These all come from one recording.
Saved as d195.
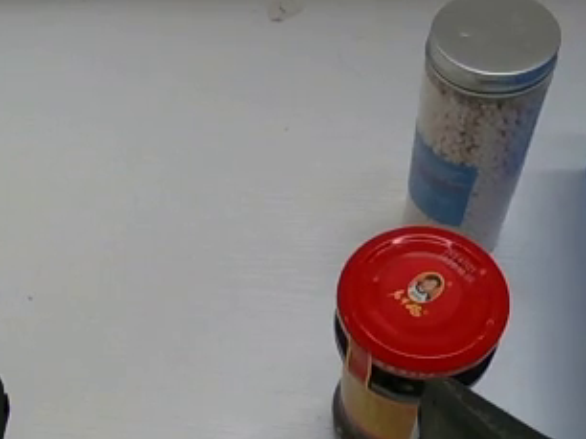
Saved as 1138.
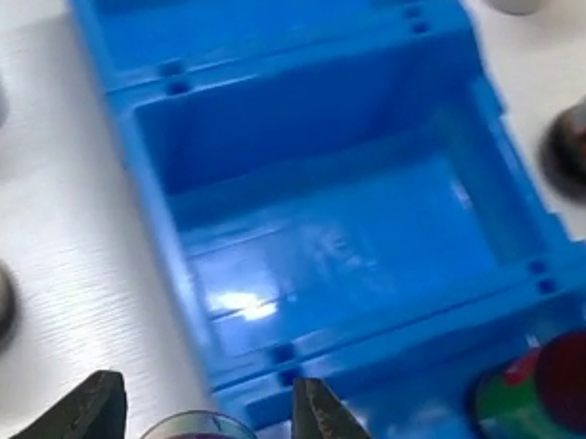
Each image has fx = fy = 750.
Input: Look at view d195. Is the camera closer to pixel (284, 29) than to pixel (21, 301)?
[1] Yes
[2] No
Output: 2
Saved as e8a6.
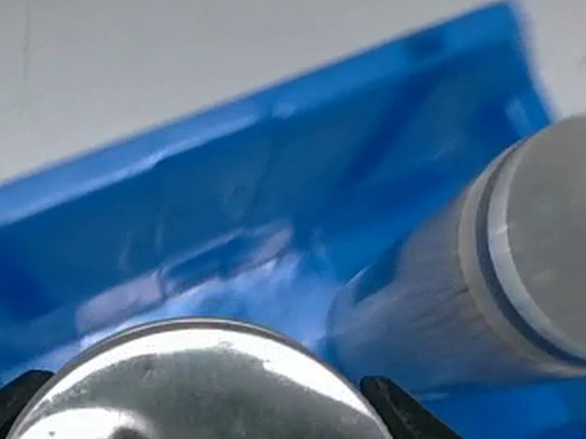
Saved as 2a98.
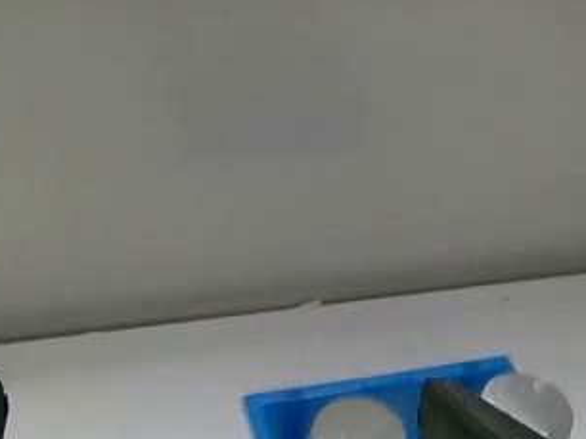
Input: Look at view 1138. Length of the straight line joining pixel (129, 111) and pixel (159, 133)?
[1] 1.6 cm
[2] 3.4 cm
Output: 2
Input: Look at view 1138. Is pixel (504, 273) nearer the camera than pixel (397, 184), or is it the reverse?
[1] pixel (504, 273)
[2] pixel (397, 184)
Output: 1
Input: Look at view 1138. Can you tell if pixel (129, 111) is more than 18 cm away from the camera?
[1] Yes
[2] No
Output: 1
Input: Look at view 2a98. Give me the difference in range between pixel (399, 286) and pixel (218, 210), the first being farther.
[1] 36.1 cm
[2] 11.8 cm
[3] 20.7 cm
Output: 2
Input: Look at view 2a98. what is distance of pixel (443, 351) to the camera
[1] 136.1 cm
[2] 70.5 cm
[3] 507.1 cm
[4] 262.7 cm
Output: 2
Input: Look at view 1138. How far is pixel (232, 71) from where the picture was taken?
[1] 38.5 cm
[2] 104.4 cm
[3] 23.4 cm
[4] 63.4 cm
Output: 1
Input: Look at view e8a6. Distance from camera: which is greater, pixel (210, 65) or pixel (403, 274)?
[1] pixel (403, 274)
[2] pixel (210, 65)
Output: 2
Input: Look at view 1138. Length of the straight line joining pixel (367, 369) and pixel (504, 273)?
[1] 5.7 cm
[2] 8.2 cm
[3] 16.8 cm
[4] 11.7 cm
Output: 2
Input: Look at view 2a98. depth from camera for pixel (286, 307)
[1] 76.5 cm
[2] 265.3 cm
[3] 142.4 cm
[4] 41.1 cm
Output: 1
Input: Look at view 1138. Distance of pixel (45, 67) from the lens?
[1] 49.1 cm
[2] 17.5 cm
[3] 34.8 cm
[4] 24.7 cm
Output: 1
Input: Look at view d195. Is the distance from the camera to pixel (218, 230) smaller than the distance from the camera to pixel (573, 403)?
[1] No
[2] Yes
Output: 1
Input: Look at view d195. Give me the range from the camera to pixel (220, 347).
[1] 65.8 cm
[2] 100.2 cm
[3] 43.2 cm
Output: 3
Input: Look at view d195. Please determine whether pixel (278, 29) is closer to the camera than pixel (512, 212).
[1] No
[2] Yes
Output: 1
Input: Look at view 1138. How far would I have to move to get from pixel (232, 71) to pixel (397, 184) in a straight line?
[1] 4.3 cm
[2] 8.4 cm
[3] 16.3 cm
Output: 3
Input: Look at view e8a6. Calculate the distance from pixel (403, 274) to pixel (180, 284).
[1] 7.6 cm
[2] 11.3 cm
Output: 2
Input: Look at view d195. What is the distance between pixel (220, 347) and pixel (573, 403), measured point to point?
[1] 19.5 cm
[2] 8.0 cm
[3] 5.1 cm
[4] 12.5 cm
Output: 1
